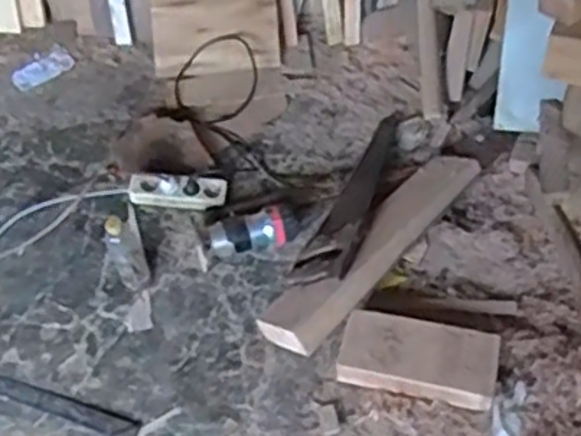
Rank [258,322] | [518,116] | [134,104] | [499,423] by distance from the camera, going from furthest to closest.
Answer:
[134,104], [518,116], [258,322], [499,423]

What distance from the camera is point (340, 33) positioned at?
2011mm

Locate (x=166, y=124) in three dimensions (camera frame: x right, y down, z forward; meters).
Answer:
(-0.278, -0.208, 1.846)

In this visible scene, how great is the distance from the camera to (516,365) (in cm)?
140.2

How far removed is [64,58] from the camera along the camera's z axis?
2.043 metres

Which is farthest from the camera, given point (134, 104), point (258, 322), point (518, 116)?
point (134, 104)

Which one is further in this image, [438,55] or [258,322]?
[438,55]

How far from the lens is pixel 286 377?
145.3 cm

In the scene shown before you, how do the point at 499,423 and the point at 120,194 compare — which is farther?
the point at 120,194

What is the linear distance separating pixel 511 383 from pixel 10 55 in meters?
1.427

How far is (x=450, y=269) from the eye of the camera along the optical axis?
157.4cm

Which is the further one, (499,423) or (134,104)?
(134,104)

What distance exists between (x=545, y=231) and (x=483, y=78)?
1.340 ft

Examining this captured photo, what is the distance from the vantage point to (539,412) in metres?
1.329

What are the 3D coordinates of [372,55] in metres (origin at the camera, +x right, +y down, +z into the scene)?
(0.192, -0.380, 1.960)

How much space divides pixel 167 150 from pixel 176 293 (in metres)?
0.364

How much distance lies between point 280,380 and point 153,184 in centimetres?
51.0

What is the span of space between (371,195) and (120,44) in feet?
2.668

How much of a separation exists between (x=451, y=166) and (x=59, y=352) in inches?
32.90

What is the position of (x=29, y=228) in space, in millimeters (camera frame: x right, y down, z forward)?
(-540, 22, 1691)

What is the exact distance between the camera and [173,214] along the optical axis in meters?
1.707

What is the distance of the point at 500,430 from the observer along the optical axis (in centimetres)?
134.0

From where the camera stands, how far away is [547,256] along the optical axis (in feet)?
5.080
